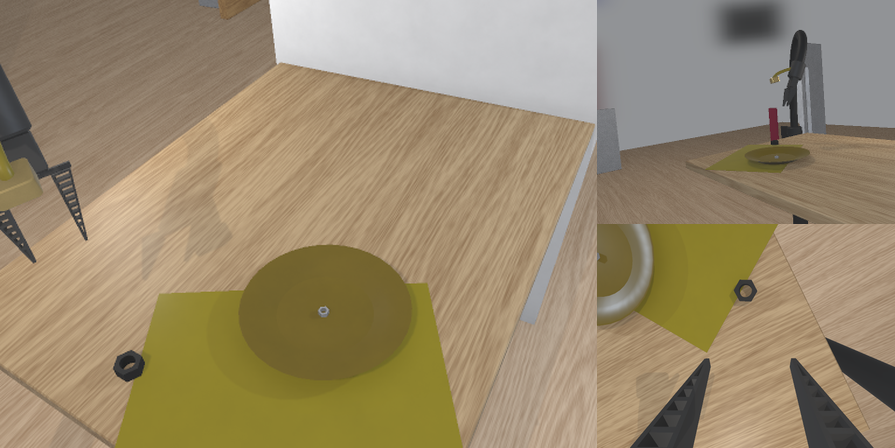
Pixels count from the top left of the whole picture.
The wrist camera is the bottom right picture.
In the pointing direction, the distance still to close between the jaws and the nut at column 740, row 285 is 0.169 m.
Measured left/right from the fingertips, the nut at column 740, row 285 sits 0.014 m left.
